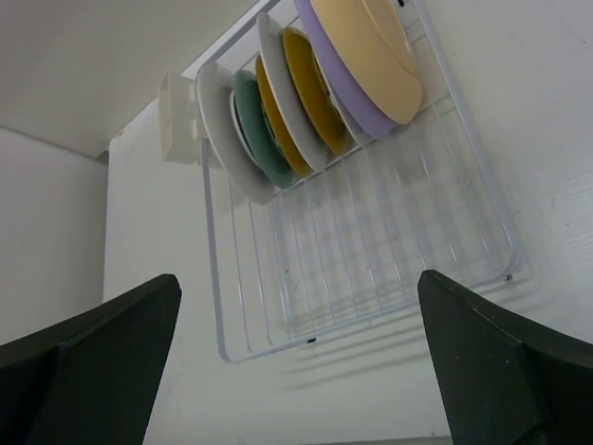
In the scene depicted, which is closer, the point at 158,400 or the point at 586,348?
the point at 586,348

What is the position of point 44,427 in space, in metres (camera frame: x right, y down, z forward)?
(-0.046, 0.037, 0.077)

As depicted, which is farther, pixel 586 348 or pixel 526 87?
pixel 526 87

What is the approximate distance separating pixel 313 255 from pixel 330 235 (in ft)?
0.113

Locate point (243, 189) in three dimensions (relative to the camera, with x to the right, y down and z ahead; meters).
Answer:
(-0.057, -0.035, 0.455)

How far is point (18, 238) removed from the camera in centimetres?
90.3

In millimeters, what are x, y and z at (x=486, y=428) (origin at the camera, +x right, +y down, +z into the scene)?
(42, 46, 91)

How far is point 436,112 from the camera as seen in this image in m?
0.436

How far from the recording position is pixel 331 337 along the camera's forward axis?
1.565 feet

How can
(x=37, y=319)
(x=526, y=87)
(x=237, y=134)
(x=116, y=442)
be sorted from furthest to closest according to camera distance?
(x=37, y=319) > (x=237, y=134) > (x=526, y=87) > (x=116, y=442)

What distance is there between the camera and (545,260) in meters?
0.343

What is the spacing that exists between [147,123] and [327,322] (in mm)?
644

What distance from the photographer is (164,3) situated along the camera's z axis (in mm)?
716

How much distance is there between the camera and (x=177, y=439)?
2.065ft

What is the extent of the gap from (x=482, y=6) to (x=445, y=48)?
0.052 metres

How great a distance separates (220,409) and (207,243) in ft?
0.810

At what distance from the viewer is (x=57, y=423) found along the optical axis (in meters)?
0.080

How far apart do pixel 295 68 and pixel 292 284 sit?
0.870 feet

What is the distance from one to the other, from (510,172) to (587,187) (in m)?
0.064

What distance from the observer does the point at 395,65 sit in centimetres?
33.4

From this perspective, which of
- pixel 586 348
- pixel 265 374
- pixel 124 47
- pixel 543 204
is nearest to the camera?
pixel 586 348

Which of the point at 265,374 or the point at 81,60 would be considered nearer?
the point at 265,374

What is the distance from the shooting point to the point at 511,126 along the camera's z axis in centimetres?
38.5
